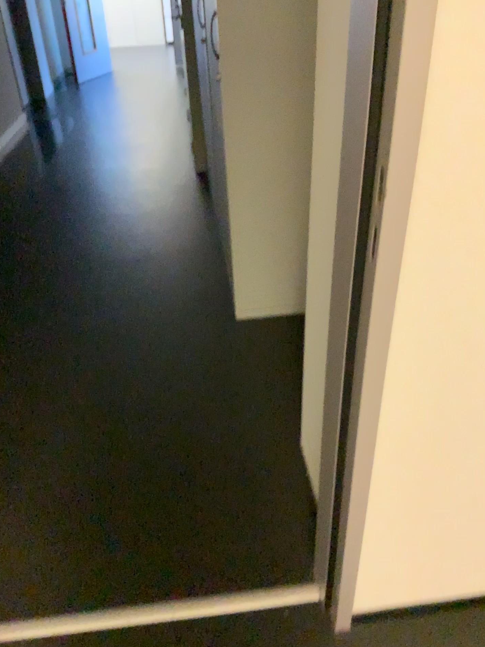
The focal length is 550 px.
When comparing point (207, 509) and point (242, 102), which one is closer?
point (207, 509)

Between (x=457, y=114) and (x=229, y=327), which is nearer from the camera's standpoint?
(x=457, y=114)

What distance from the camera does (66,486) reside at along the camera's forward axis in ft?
5.38

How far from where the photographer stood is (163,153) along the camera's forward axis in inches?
182

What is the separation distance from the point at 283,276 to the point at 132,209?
5.28 feet

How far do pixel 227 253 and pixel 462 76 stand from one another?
1.68 m

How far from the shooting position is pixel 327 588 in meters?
1.22

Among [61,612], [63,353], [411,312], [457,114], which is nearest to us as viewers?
[457,114]

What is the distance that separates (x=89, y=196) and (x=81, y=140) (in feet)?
4.83

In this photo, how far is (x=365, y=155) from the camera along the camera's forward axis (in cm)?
71

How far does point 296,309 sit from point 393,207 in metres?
1.72

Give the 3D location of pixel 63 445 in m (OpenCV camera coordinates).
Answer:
(-0.58, 0.39, 1.78)

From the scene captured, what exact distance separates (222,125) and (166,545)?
138cm

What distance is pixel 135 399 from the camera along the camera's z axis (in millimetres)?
1969

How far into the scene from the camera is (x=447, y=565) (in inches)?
45.4

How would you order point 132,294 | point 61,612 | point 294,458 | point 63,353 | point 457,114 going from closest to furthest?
1. point 457,114
2. point 61,612
3. point 294,458
4. point 63,353
5. point 132,294

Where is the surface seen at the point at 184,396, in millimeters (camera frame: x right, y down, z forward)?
(-207, 259, 1953)

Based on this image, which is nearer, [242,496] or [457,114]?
[457,114]

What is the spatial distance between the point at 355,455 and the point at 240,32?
146 cm

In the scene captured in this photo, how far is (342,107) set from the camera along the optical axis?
2.55 feet

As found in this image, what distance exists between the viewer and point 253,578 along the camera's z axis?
1370 mm

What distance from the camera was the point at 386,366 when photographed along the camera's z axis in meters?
0.85

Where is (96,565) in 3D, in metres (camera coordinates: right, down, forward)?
(-0.37, 0.62, 1.42)
